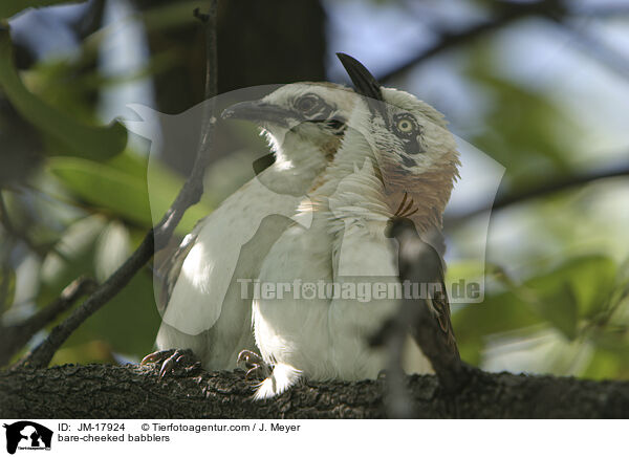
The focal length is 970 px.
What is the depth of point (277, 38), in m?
0.53
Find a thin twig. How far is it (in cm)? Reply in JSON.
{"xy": [419, 309], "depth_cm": 31.3}
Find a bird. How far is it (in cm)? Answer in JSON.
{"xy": [354, 242], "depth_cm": 36.1}
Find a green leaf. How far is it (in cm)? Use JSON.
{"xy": [125, 189], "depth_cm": 44.8}
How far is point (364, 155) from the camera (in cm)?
38.4
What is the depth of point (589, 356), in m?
0.44
